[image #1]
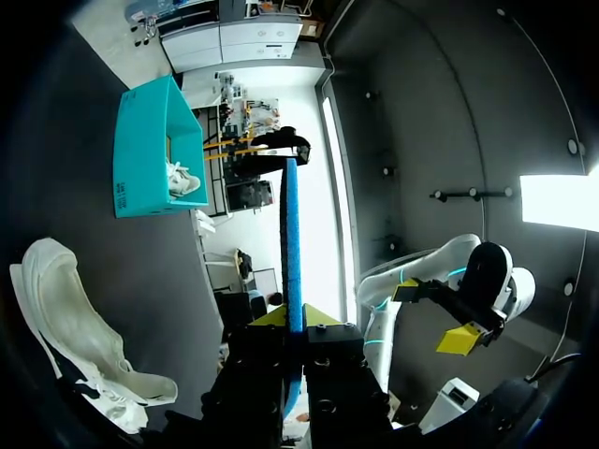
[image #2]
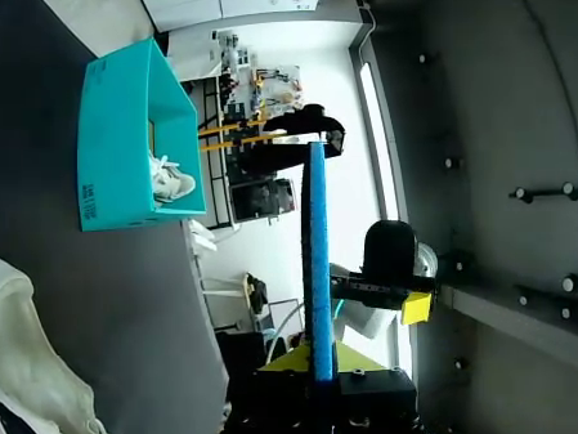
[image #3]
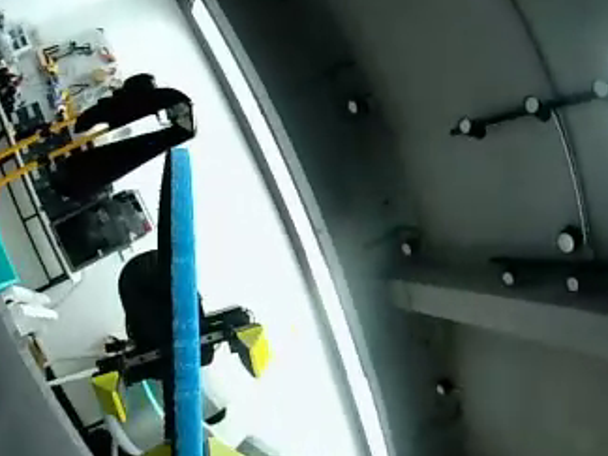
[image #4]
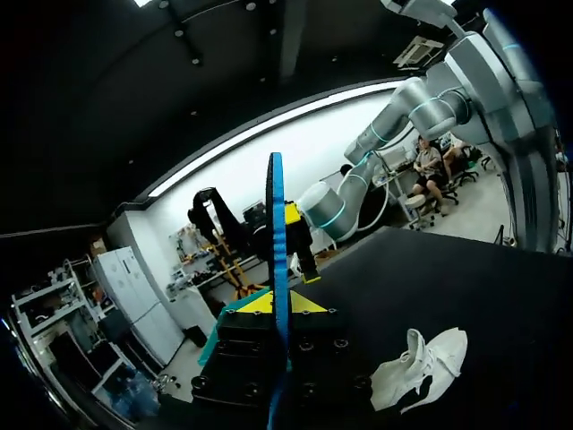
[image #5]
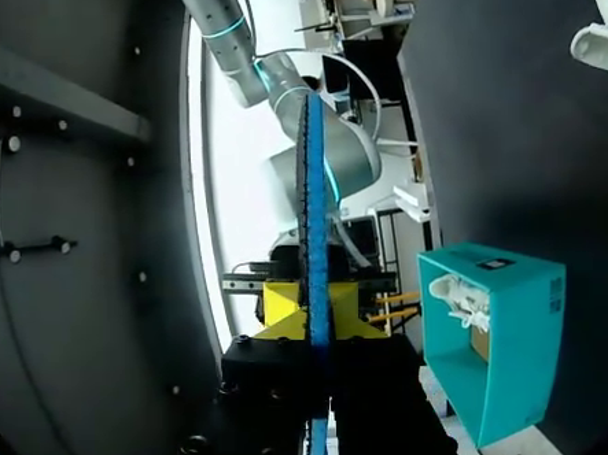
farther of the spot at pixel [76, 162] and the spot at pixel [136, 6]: The spot at pixel [136, 6].
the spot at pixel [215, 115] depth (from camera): 3.25 meters.
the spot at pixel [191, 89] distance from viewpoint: 2.94 meters.
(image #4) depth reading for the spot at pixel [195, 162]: 2.78 meters.
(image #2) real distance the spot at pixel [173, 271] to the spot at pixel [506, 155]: 2.74 meters.
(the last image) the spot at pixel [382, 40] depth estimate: 1.79 meters.
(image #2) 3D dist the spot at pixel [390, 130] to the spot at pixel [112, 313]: 3.18 meters.
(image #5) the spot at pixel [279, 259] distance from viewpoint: 0.23 meters.
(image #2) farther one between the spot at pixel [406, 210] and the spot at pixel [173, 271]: The spot at pixel [406, 210].
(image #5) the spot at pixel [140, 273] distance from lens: 2.89 meters.
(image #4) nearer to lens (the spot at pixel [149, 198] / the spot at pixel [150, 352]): The spot at pixel [150, 352].
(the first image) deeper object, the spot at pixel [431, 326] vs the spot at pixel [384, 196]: The spot at pixel [384, 196].
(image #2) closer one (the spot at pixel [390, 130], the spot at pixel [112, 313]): The spot at pixel [112, 313].
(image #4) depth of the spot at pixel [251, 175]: 3.20 meters.
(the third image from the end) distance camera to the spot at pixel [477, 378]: 3.15 meters.
